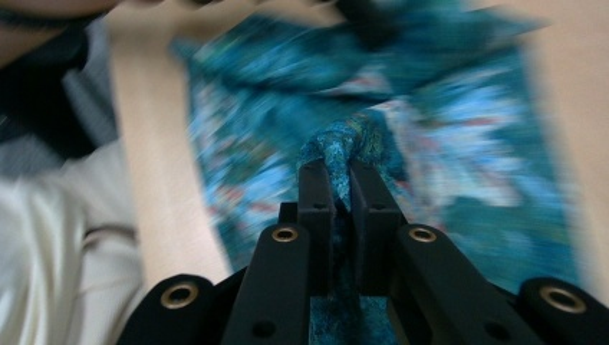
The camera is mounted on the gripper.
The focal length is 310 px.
Any idea how far the pale sleeve at (65, 243) is from the cloth at (460, 166), in cm? Answer: 31.9 cm.
Any idea how far the spot at pixel (398, 184) is from the spot at pixel (118, 312), in cm? Answer: 25.4 cm.
Any idea how far the spot at pixel (499, 217) is from the spot at pixel (280, 263), in cm? Answer: 11.7 cm.
Any idea how far the spot at pixel (236, 181) is from the spot at pixel (62, 222), in cm? Answer: 21.4 cm.
Which is closer to the camera if you compare the pale sleeve at (65, 243) and the spot at pixel (236, 181)? Answer: The spot at pixel (236, 181).
